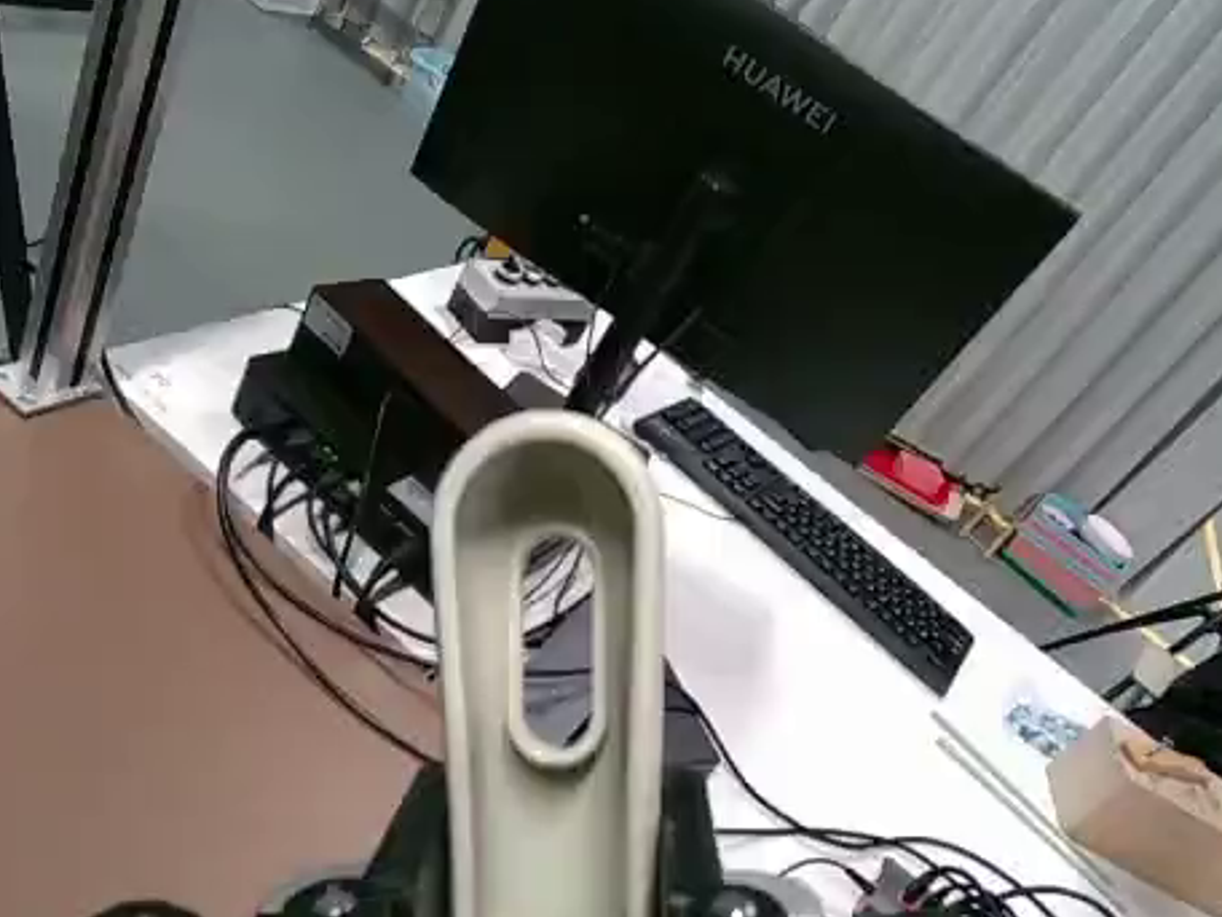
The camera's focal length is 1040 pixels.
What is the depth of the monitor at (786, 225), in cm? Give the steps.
True size ≈ 52.4 cm
Endpoints: (474, 12), (966, 348)
Apparent size = √((966 − 474)² + (348 − 12)²) = 596 px
Depth = focal length × true size / apparent size = 1040 × 52.4 / 596 = 91.4 cm
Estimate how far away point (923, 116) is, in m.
0.838
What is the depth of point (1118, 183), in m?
3.211
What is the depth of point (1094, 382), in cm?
345.8
